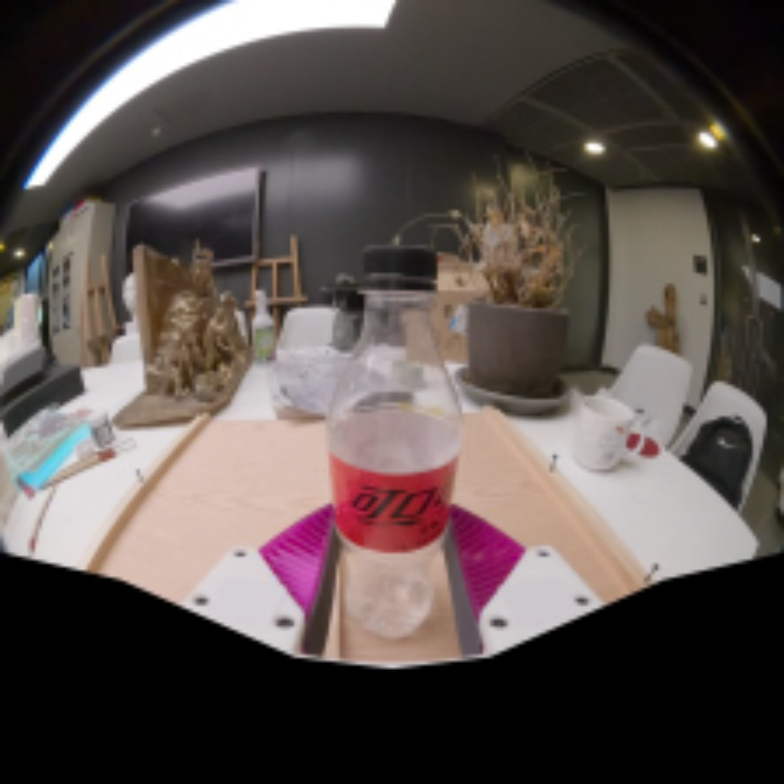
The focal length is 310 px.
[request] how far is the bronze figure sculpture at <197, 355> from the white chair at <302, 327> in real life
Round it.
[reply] About 131 centimeters
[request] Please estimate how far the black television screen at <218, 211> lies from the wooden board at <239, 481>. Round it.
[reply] About 257 centimeters
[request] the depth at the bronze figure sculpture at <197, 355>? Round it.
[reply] About 56 centimeters
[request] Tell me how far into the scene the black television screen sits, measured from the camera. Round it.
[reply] About 190 centimeters
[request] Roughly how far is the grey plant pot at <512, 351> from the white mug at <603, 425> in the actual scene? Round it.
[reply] About 24 centimeters
